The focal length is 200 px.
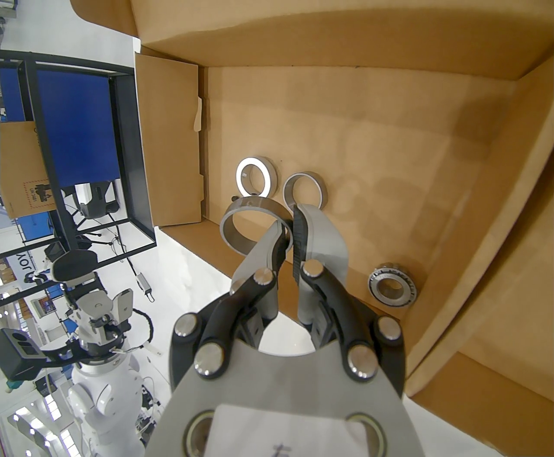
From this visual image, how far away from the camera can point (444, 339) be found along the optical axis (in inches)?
4.37

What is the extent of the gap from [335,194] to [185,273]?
388mm

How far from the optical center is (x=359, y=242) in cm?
19.8

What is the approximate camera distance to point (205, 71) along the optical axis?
0.225m

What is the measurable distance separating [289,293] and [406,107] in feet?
0.639

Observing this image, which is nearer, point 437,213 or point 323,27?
point 323,27

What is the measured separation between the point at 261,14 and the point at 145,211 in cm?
113.3

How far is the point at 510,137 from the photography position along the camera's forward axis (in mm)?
104

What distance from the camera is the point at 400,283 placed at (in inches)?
6.76

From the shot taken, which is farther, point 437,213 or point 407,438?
point 437,213

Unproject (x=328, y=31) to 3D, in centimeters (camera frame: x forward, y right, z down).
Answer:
(11.4, 2.1, -10.7)

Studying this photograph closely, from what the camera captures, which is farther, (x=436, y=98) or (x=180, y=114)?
(x=180, y=114)

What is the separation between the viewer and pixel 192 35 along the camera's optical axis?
149 mm

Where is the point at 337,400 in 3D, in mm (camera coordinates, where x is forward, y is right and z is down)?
(50, 11, 48)

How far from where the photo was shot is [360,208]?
7.29 inches

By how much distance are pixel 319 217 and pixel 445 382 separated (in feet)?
0.553

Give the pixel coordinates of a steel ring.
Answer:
(230, 236)

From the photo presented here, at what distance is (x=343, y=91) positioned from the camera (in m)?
0.159
